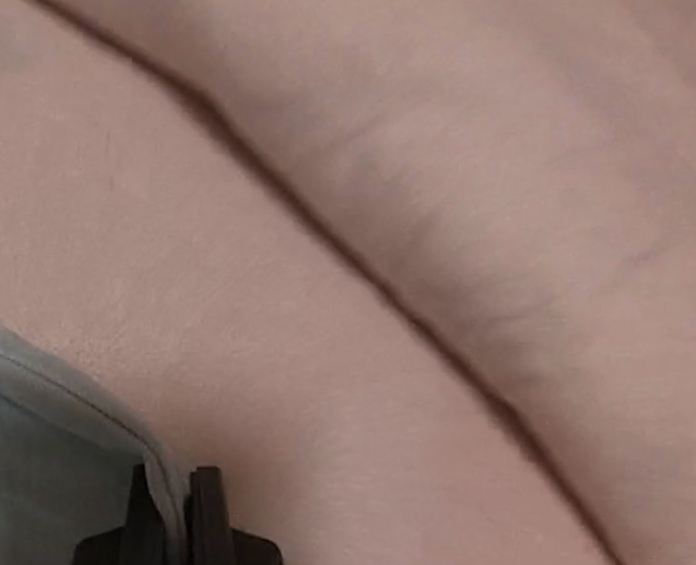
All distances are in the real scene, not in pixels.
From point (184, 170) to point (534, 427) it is 4.8 inches.
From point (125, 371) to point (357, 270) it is 2.8 inches.
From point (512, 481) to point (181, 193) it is 4.9 inches.
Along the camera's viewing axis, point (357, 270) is 6.8 inches out.
